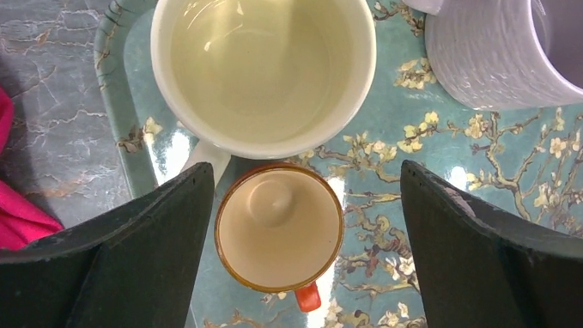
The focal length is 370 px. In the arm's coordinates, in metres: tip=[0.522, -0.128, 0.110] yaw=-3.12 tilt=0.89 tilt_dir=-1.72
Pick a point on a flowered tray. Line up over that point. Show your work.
Flowered tray: at (565, 164)
Spot straight below the gripper: (290, 160)
Offset right in the picture ≈ 0.223 m
Offset up in the picture ≈ -0.016 m
Picture right, in the arm's axes = (cos(yaw), sin(yaw)) = (cos(-3.12), sin(-3.12)) = (-1.000, -0.022)
Picture up, in the arm's axes = (-sin(yaw), cos(yaw)) = (0.022, -1.000)
Move = offset right × picture right + offset up × picture up = 0.223 × (-1.000, -0.022) + (-0.016) × (0.022, -1.000) = (-0.223, 0.011) m
Goal = tip + move = (0.522, -0.128) + (-0.223, 0.011) = (0.299, -0.117) m
Distance to move = √((-0.223)² + 0.011²) = 0.223 m
Lined up already (within 0.02 m)? 0.223 ≥ 0.02, so no
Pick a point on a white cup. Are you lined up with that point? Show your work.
White cup: at (545, 9)
Spot straight below the gripper: (290, 160)
Offset right in the picture ≈ 0.183 m
Offset up in the picture ≈ 0.094 m
Picture right, in the arm's axes = (cos(yaw), sin(yaw)) = (cos(-3.12), sin(-3.12)) = (-1.000, -0.022)
Picture up, in the arm's axes = (-sin(yaw), cos(yaw)) = (0.022, -1.000)
Move = offset right × picture right + offset up × picture up = 0.183 × (-1.000, -0.022) + 0.094 × (0.022, -1.000) = (-0.181, -0.098) m
Goal = tip + move = (0.522, -0.128) + (-0.181, -0.098) = (0.341, -0.226) m
Distance to move = √((-0.181)² + (-0.098)²) = 0.206 m
Lined up (within 0.02 m)? 0.206 ≥ 0.02, so no
